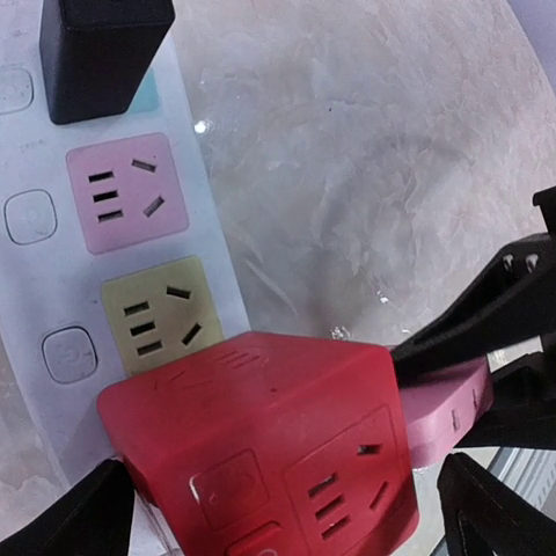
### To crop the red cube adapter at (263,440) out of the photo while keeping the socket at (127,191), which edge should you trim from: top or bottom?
Bottom

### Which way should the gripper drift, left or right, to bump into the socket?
Left

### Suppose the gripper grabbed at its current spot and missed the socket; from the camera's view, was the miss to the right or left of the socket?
Right

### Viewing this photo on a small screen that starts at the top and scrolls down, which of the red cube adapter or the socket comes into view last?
The red cube adapter

